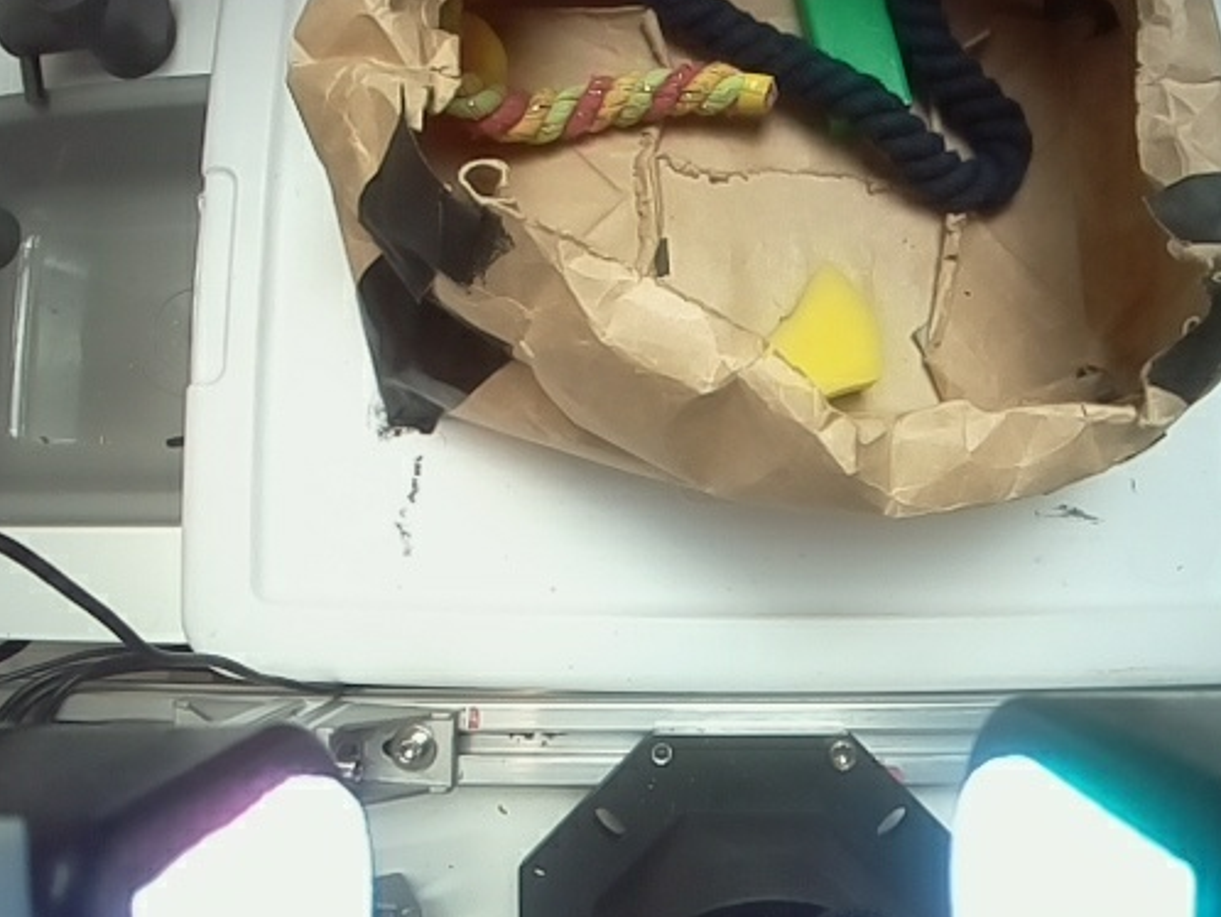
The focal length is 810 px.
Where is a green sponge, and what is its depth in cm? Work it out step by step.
Location: (849, 20)
Edges: (813, 45), (892, 25)
Apparent span = sqrt((892 - 813)^2 + (45 - 25)^2) = 81 px
Actual span ≈ 3.0 cm
Depth = focal length * actual span / apparent span = 810 * 3.0 / 81 = 30.0 cm
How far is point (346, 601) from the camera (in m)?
0.284
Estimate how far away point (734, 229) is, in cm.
29.3
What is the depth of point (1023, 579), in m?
0.281
